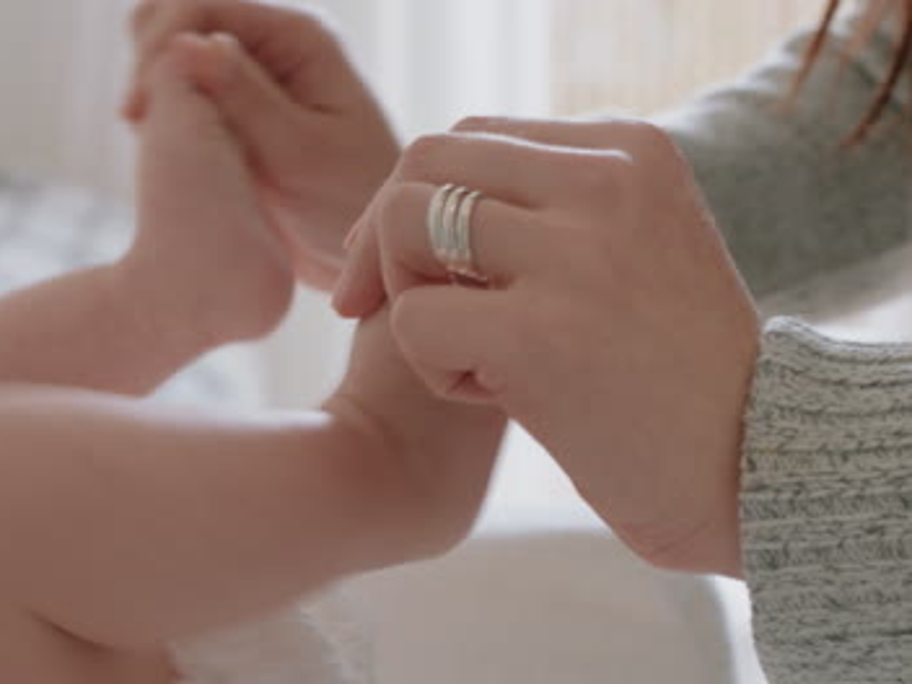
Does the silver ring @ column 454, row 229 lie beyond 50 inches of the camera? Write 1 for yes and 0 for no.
0
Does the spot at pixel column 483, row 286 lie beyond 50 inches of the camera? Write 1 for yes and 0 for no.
0
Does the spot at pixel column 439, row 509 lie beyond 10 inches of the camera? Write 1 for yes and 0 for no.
1
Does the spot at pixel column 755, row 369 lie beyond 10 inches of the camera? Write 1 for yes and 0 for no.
1
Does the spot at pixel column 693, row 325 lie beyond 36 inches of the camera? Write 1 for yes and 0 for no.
0
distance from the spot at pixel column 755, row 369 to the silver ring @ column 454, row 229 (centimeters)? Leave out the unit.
7.1
